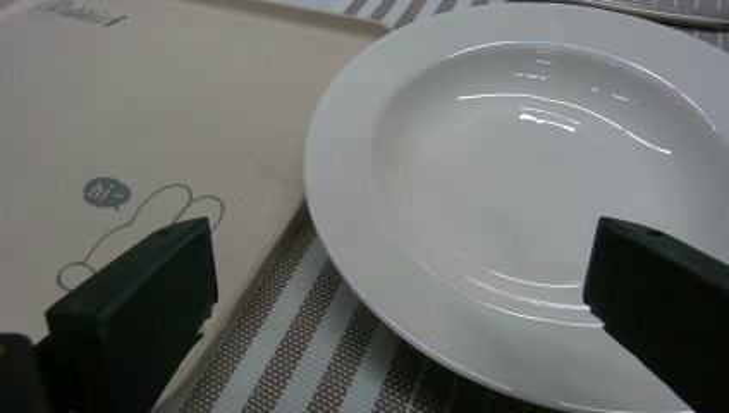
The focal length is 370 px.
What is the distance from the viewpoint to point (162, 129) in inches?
9.05

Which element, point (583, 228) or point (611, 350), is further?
point (583, 228)

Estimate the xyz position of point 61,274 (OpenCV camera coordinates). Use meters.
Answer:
(-0.146, 0.032, 0.179)

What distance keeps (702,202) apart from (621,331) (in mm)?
125

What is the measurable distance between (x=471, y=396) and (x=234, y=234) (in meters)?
0.13

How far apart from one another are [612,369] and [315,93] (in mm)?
203

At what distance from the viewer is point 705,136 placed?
0.17m

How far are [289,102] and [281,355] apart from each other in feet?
0.50

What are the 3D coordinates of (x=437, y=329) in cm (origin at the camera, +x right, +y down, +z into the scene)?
(2.4, 3.9, 12.1)

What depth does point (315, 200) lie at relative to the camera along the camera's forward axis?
152 mm

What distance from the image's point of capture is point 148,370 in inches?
2.53

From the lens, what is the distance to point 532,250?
0.16 meters

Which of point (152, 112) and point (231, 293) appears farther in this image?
point (152, 112)

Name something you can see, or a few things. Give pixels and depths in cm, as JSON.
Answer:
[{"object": "placemat", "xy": [293, 343], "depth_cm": 15.3}, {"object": "plate", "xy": [533, 172], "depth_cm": 18.4}]

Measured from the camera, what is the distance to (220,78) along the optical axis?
0.832 ft

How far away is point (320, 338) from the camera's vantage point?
153mm

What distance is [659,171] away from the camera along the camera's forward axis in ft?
0.58

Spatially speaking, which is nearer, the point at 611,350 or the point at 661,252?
the point at 661,252
